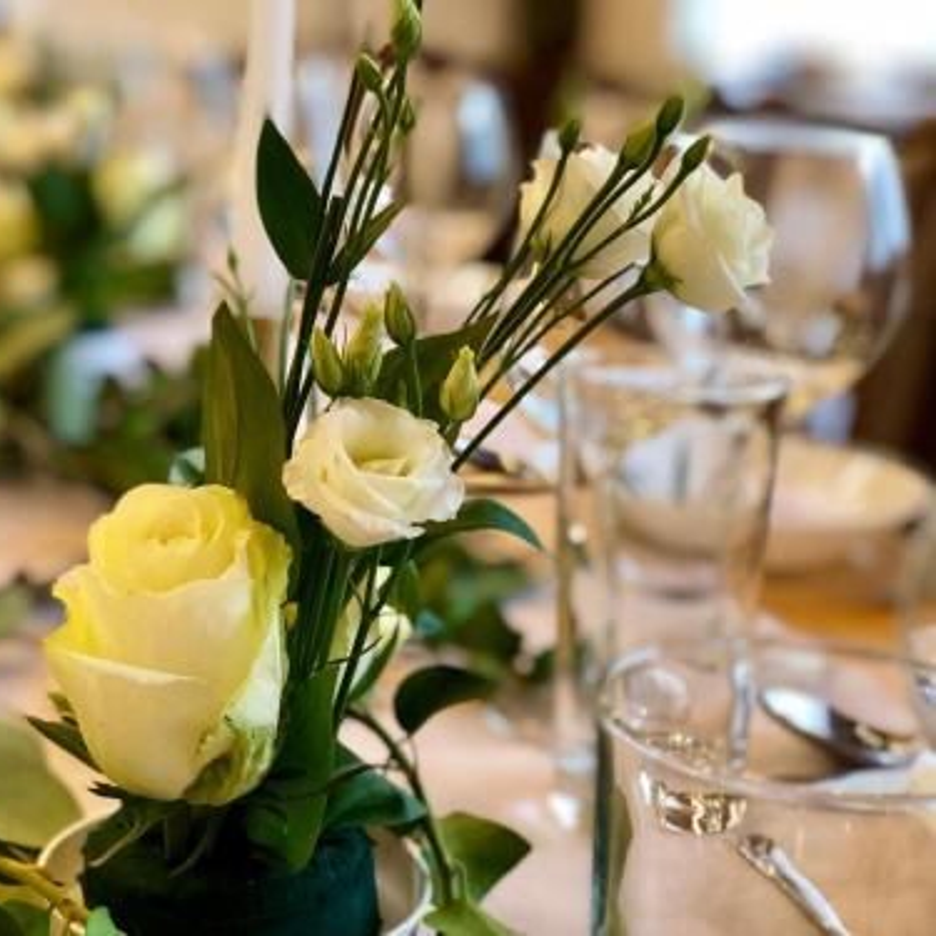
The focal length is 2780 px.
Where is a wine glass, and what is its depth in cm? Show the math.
Position in the image: (807, 258)
Opposite edges: (789, 418), (837, 128)
Size in the image = √((837 - 789)² + (418 - 128)²) = 294 px
Physical size ≈ 10.1 cm
Distance = focal length × physical size / size in the image = 2780 × 10.1 / 294 = 95.5 cm
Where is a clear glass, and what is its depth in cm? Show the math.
Position in the image: (650, 525)
Opposite edges: (560, 814), (695, 375)
Size in the image = √((695 - 560)² + (814 - 375)²) = 459 px
Physical size ≈ 13.5 cm
Distance = focal length × physical size / size in the image = 2780 × 13.5 / 459 = 81.8 cm
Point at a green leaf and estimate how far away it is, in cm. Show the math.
Position in the image: (245, 428)
Opposite edges: (218, 308), (295, 552)
Size in the image = √((295 - 218)² + (552 - 308)²) = 256 px
Physical size ≈ 5.6 cm
Distance = focal length × physical size / size in the image = 2780 × 5.6 / 256 = 60.8 cm
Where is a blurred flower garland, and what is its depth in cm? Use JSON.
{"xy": [31, 305], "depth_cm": 127.8}
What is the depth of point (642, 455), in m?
0.847
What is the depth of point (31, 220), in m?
1.361
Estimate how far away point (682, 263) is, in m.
0.586
